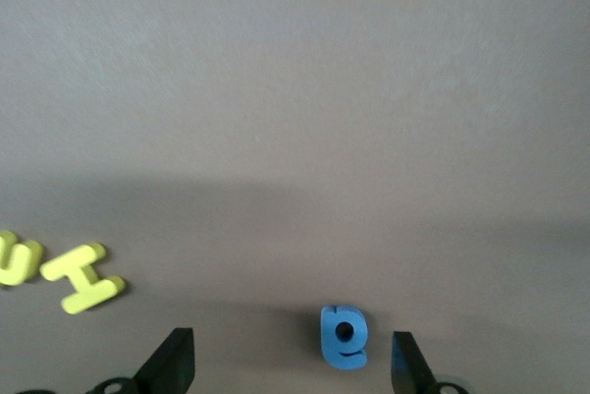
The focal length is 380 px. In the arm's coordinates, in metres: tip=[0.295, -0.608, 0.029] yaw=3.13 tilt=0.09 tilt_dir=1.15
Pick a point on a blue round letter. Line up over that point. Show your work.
Blue round letter: pixel (343, 337)
Spot straight below the gripper: (299, 316)
Error right in the image ≈ 0.023 m
Error up in the image ≈ -0.009 m
Image right, in the arm's axes = (cos(yaw), sin(yaw)) = (cos(3.13), sin(3.13)) = (-1.000, 0.012)
Image up, in the arm's axes = (-sin(yaw), cos(yaw)) = (-0.012, -1.000)
Move = error right · image right + error up · image up = 0.023 · (-1.000, 0.012) + (-0.009) · (-0.012, -1.000) = (-0.023, 0.009) m
Target = tip + move = (0.295, -0.608) + (-0.023, 0.009) = (0.272, -0.599) m
Distance to move = √((-0.023)² + 0.009²) = 0.025 m
Lined up before moving (within 0.02 m)? 0.025 ≥ 0.02, so no
